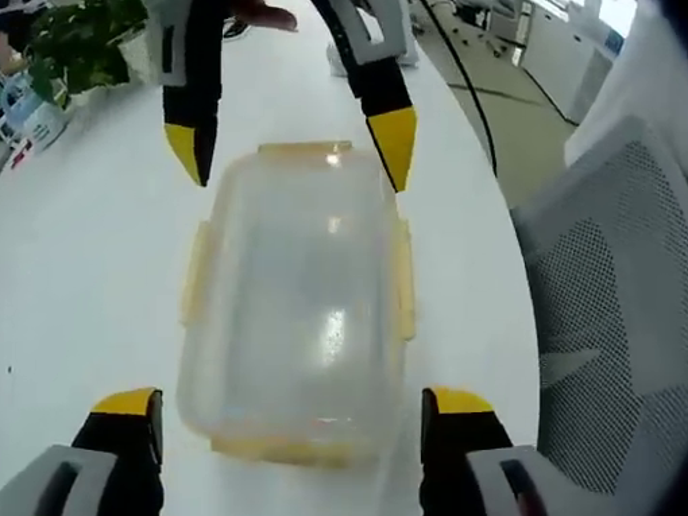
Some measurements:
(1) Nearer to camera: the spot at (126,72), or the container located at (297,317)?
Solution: container located at (297,317)
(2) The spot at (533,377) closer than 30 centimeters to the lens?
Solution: yes
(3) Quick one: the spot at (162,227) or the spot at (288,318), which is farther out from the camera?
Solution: spot at (162,227)
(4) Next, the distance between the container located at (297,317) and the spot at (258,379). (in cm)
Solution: 5.3
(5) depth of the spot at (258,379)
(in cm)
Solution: 18.1
